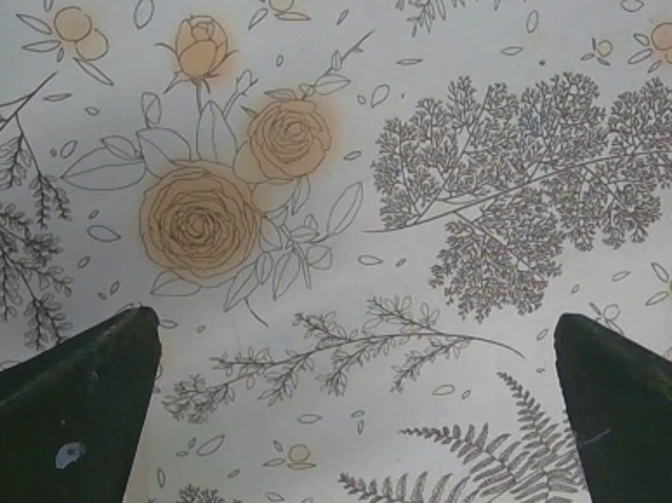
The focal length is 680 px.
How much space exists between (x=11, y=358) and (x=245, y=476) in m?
0.091

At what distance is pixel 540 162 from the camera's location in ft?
0.798

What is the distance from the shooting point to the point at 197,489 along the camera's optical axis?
248 mm

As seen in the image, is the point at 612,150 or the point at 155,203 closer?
the point at 155,203

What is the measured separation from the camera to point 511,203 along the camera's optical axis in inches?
9.64

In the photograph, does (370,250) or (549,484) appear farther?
(549,484)

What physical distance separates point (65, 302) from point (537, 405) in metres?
0.178

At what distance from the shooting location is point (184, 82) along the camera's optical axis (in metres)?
0.217

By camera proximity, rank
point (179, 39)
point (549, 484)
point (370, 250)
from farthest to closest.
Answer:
point (549, 484) > point (370, 250) > point (179, 39)

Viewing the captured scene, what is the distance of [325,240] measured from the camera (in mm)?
236

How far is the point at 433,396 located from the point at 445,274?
47 mm

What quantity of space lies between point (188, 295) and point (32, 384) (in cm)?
13.2

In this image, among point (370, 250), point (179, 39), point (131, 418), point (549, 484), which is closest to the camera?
point (131, 418)

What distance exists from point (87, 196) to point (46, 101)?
0.032 m

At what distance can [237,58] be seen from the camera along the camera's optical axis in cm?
21.8

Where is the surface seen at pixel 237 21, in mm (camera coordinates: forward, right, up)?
(216, -31, 73)

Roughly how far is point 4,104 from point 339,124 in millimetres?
104

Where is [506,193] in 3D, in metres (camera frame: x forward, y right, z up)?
(0.244, 0.062, 0.021)

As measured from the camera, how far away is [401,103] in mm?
230

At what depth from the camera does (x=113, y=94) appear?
0.214 metres

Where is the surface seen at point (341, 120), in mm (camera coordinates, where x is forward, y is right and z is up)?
(228, 2, 44)

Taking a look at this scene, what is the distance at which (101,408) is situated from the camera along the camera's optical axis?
0.396 ft
